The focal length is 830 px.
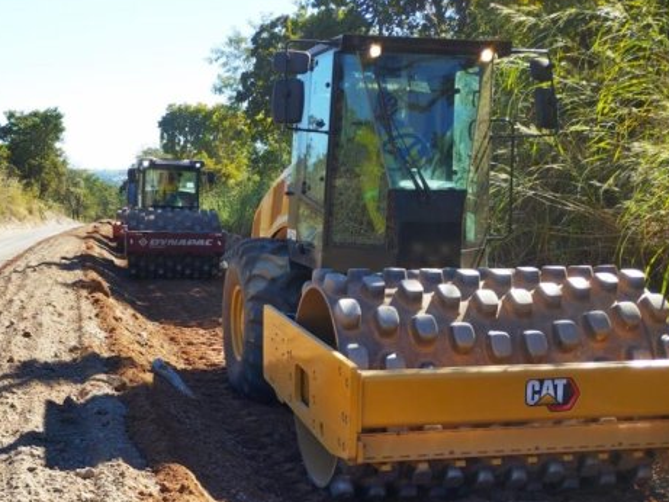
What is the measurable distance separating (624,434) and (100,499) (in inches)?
98.8

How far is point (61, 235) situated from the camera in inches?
1088

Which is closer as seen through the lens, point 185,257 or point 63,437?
point 63,437

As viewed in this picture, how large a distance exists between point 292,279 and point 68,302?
5729 millimetres

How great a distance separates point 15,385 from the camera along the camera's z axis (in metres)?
6.17

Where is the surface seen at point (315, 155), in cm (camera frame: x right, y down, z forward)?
(-13, -64, 564)

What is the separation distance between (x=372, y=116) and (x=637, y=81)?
2.25m

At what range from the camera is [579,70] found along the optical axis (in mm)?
8662

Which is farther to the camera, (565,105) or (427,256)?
(565,105)

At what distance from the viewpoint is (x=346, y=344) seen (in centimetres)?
392

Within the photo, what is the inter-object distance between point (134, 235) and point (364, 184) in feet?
34.6

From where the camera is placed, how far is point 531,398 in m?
3.79

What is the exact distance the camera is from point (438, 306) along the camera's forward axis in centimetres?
411

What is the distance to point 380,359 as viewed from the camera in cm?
389

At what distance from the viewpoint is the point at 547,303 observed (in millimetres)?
4221

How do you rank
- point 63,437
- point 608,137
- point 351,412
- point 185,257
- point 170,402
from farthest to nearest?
point 185,257 > point 608,137 > point 170,402 > point 63,437 > point 351,412

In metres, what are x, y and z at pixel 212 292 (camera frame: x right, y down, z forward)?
(-2.15, 0.73, 14.48)

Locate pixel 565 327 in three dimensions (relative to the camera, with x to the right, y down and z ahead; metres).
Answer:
(1.09, 0.36, 4.07)

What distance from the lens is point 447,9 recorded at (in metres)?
21.9

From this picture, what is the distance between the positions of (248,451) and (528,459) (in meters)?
2.06

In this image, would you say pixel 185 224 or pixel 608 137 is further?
pixel 185 224

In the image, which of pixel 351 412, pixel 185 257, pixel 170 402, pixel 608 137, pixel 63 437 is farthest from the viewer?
pixel 185 257

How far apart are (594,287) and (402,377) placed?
1.36 m
